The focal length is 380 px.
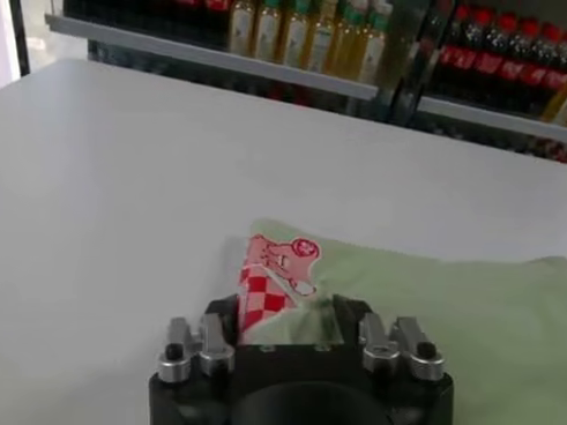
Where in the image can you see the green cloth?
[471, 312]

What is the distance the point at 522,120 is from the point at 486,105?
110 mm

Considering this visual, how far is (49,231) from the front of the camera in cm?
24.8

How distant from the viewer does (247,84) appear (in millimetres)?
1264

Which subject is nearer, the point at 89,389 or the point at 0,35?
the point at 89,389

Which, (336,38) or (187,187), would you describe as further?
(336,38)

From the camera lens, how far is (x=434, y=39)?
925mm

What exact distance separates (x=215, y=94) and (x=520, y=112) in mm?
1040

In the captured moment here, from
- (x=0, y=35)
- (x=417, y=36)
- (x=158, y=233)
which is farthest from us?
(x=0, y=35)

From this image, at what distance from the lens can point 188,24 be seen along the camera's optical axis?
3.243ft

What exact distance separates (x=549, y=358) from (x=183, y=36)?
3.370ft

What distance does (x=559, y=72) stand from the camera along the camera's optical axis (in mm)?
1106

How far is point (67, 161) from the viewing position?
31.8cm

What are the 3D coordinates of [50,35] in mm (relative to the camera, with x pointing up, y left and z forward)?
(695, 916, 1449)

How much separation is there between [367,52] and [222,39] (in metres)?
0.392

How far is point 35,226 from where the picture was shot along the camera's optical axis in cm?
24.8

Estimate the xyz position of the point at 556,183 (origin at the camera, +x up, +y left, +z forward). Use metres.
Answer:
(0.041, -0.384, 0.553)

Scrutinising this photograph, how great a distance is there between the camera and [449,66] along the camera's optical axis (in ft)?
3.542
